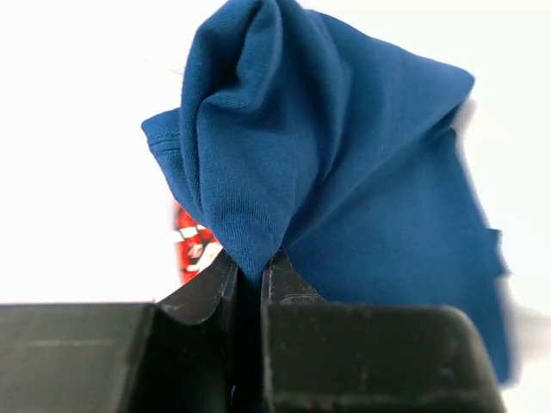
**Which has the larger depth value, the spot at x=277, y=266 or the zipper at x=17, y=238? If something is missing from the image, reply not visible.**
not visible

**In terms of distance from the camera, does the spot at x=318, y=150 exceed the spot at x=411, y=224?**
no

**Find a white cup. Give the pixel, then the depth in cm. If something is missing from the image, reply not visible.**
not visible

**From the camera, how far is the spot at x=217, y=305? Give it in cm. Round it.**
8 centimetres

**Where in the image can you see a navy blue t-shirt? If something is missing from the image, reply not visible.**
x=344, y=163

